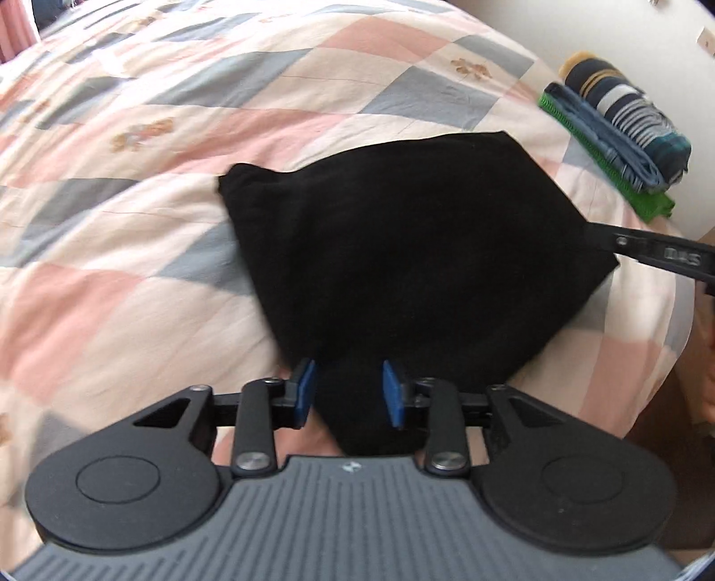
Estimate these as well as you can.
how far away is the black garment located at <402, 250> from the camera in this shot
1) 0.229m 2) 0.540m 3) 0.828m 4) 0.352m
1
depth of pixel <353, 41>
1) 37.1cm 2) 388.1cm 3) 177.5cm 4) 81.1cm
1
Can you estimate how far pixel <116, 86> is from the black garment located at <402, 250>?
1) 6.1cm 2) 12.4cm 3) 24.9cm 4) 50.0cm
4
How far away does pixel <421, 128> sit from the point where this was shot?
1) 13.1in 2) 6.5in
1
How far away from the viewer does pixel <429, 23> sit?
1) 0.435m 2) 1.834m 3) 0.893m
1
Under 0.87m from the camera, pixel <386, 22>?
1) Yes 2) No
1
